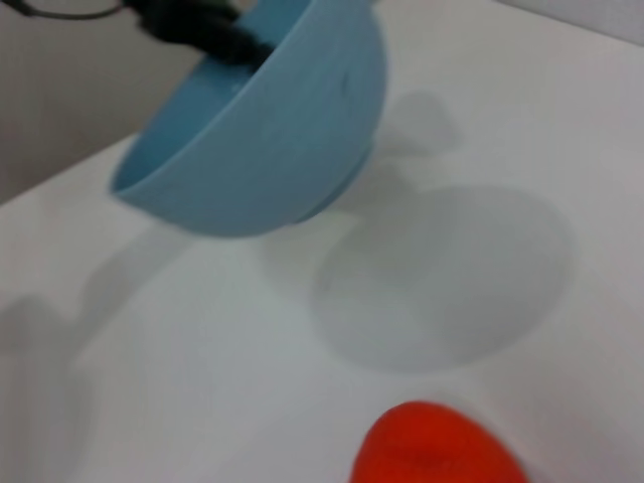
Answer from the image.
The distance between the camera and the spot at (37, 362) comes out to 0.435 m.
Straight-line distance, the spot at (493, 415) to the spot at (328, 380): 0.089 m.
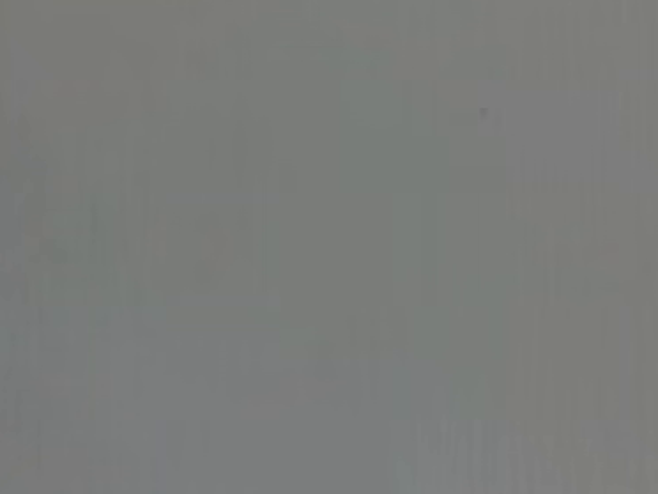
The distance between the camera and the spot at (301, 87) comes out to 0.363 m.
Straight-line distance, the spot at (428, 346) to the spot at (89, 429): 0.119 m.
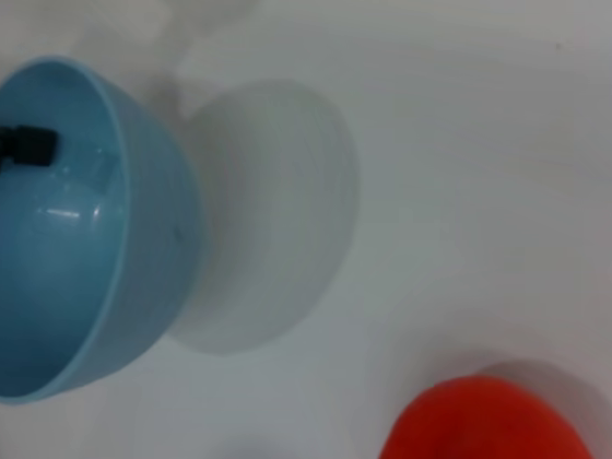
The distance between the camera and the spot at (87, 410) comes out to 0.375 m.
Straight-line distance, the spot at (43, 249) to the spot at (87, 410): 0.098 m.
